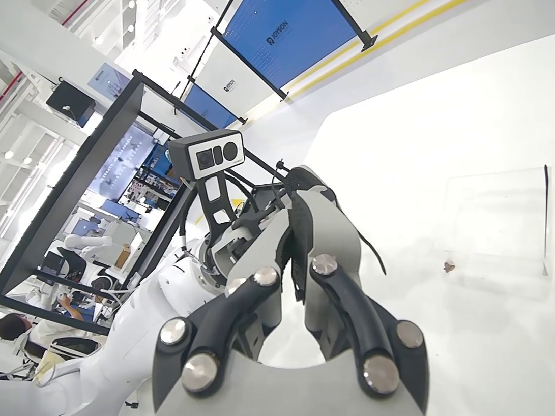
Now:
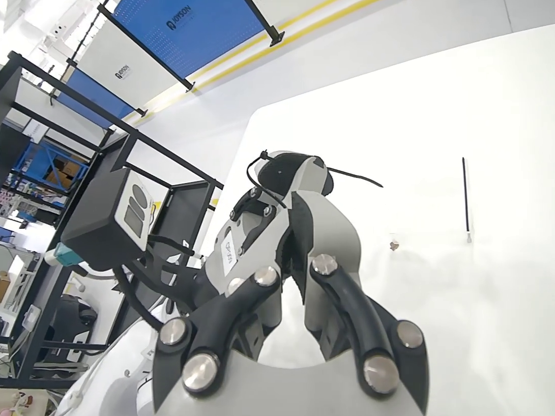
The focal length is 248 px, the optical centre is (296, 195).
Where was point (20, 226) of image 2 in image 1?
[146, 210]
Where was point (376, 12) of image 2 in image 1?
[480, 5]
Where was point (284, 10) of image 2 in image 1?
[378, 13]
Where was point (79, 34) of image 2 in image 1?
[198, 54]
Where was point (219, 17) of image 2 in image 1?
[312, 28]
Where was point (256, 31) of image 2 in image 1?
[349, 38]
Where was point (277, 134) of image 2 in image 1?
[344, 137]
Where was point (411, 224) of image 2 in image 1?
[473, 243]
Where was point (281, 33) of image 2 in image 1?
[373, 37]
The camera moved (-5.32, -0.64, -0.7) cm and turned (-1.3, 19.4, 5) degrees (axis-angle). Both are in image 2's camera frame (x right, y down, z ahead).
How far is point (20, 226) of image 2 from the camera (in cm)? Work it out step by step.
Match in image 1: (146, 210)
Lens distortion: too large to triangulate
Depth by eye ≈ 183.2 cm
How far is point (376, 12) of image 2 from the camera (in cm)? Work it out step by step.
Match in image 1: (480, 5)
Lens distortion: too large to triangulate
Depth by eye ≈ 181.3 cm
